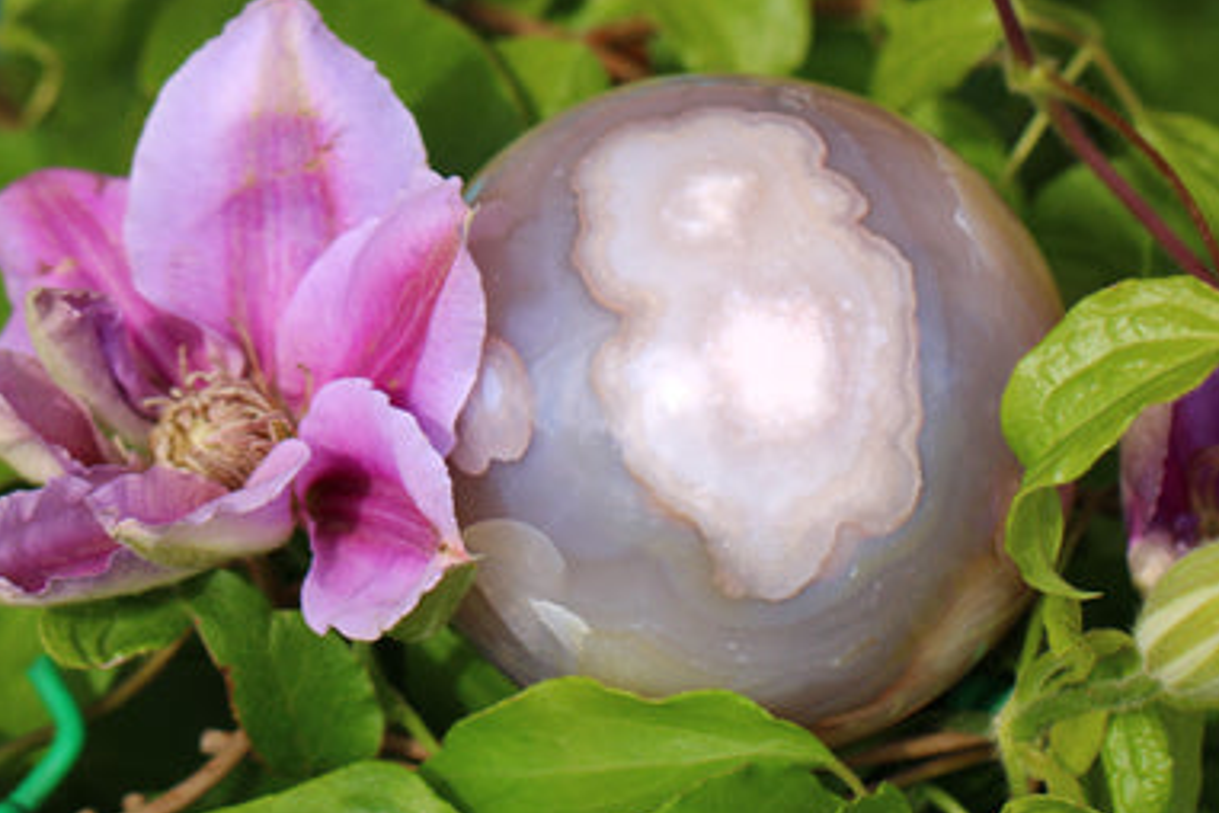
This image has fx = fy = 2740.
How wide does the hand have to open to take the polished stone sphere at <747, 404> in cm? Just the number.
7.2
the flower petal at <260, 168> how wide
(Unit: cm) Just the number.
2.8
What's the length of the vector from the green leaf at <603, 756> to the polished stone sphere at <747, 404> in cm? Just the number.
4.6
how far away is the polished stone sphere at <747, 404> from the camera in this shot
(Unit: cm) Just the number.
30.4
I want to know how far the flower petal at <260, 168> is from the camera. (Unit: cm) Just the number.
32.3
